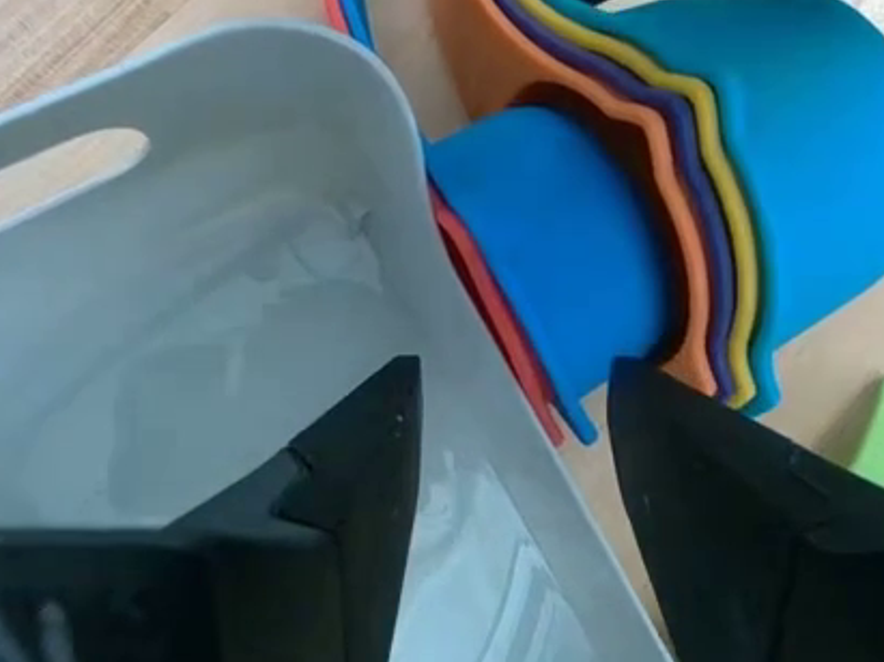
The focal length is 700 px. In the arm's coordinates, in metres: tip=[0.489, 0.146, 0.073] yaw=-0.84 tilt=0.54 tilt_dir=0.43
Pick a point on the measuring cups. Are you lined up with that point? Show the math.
Measuring cups: pixel (710, 155)
Where the gripper would land: (444, 397)
Gap right in the image ≈ 0.031 m
Gap up in the image ≈ 0.039 m
Image right, in the arm's axes = (cos(yaw), sin(yaw)) = (cos(-0.84), sin(-0.84)) = (0.667, -0.745)
Image up, in the arm's axes = (-sin(yaw), cos(yaw)) = (0.745, 0.667)
Move = gap right × image right + gap up × image up = 0.031 × (0.667, -0.745) + 0.039 × (0.745, 0.667) = (0.050, 0.003) m
New position = tip + move = (0.489, 0.146) + (0.050, 0.003) = (0.539, 0.149) m
Distance to move = √(0.050² + 0.003²) = 0.050 m
Lined up (within 0.02 m)? 0.050 ≥ 0.02, so no
